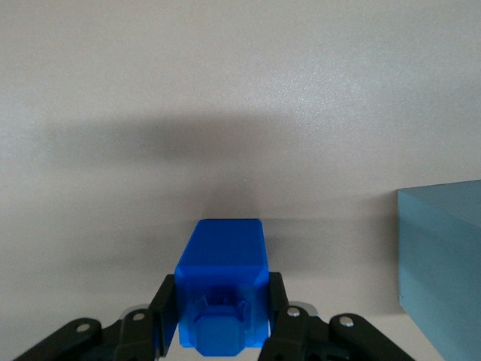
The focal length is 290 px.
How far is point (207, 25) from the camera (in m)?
0.184
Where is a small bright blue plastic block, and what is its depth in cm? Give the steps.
Position in the image: (221, 274)
Opposite edges: (176, 288), (267, 288)
Apparent size = 267 - 176 = 91 px
Physical size ≈ 4.3 cm
Distance = focal length * physical size / apparent size = 290 * 4.3 / 91 = 13.7 cm
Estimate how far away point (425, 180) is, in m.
0.196
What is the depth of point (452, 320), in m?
0.146
